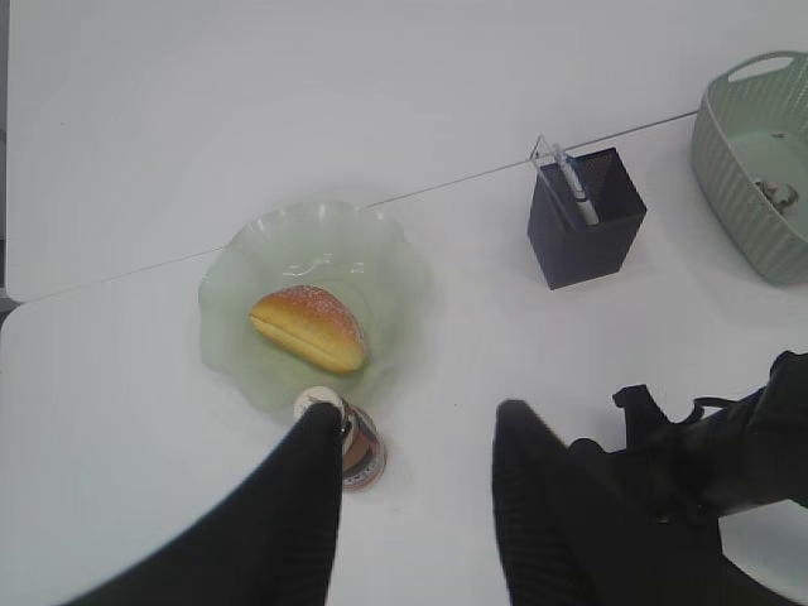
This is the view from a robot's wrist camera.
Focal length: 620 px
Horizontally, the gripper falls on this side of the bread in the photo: right
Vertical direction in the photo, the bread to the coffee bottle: down.
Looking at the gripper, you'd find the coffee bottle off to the left in this shot.
